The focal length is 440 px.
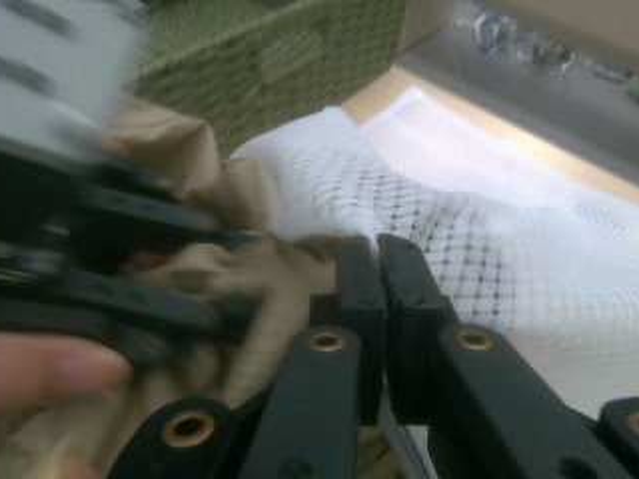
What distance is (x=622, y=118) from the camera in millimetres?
1786

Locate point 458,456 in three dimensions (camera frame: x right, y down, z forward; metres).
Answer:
(0.020, 0.031, 0.061)

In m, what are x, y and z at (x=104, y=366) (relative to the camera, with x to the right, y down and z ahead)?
(-0.047, 0.028, 0.097)

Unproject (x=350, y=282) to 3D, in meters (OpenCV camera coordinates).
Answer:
(0.006, 0.008, 0.084)

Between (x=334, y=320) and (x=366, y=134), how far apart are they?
36.8 centimetres

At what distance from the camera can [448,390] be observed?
0.063 metres

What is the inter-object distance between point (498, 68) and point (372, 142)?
1.779 m

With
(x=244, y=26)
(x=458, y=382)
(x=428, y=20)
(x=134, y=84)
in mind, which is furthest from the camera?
(x=428, y=20)

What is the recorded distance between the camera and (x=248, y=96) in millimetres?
328

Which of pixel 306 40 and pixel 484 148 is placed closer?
pixel 306 40

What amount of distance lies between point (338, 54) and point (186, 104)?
0.176m

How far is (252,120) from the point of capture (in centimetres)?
34.8

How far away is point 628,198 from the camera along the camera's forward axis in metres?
0.415

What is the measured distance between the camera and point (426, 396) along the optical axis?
75mm

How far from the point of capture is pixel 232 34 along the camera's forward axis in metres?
0.284

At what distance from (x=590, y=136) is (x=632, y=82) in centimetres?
52.3

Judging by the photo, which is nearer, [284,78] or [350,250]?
[350,250]

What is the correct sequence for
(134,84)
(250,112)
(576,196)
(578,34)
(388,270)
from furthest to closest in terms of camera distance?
(578,34) → (576,196) → (250,112) → (134,84) → (388,270)

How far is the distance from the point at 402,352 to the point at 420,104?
43.7cm

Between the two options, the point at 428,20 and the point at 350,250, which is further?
the point at 428,20

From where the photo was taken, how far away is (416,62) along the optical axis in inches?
72.22

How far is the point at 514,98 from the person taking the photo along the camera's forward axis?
177.0 cm
